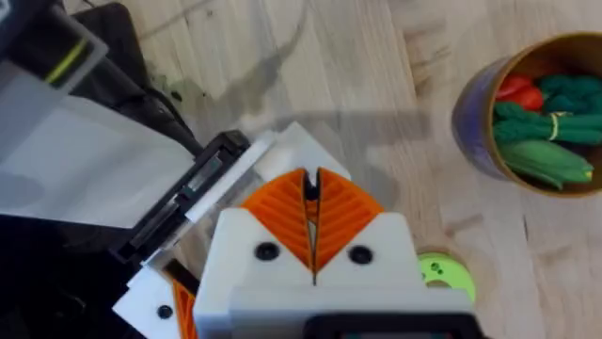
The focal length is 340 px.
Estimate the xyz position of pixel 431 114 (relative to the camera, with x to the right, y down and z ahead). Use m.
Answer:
(0.141, -0.056, 0.385)

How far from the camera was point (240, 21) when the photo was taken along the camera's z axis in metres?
0.38

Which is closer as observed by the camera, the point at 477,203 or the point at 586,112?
the point at 586,112

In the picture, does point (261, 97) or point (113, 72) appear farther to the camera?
point (261, 97)

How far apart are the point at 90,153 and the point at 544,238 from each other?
45.4cm

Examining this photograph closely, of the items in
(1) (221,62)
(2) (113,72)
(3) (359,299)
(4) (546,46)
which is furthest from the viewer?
(1) (221,62)

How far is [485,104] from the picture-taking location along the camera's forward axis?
0.973 feet

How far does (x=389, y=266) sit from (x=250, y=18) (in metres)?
0.33

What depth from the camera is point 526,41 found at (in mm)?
371

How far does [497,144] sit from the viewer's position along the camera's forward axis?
1.035 ft

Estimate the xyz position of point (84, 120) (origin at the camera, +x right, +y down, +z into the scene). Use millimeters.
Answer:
(-90, -18, 140)

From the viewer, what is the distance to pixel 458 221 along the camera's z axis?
40.0 cm

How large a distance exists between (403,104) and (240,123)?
7.34 inches

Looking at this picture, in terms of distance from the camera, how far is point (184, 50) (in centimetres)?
38.9

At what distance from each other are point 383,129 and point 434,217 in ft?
0.39

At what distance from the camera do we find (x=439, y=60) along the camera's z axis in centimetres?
37.7

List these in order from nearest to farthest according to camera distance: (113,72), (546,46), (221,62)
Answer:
(113,72) → (546,46) → (221,62)

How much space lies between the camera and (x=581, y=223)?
1.291 ft

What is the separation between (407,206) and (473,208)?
0.07m

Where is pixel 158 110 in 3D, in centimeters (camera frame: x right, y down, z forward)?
(-9.2, -3.4, 21.7)

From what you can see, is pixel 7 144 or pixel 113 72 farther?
pixel 113 72

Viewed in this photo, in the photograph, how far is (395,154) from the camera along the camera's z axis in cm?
39.3

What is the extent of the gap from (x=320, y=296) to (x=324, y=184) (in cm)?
7.5
